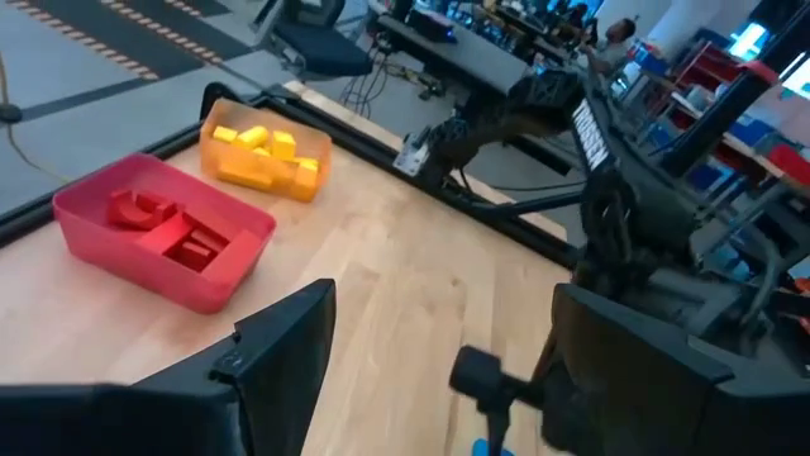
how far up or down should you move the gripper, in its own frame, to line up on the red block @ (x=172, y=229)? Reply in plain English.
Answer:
Go 0.097 m down.
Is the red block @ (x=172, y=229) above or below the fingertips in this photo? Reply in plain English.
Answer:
The red block @ (x=172, y=229) appears above the fingertips in the photo.
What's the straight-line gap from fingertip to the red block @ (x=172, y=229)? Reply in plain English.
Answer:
0.437 m from the fingertips.
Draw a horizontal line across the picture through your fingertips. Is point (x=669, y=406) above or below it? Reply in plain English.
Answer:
Point (x=669, y=406) appears below the fingertips in the picture.
